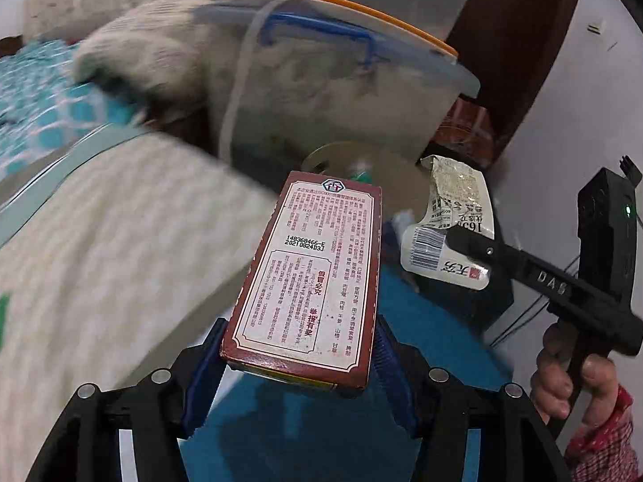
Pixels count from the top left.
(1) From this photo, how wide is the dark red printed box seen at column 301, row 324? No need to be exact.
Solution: 6 centimetres.
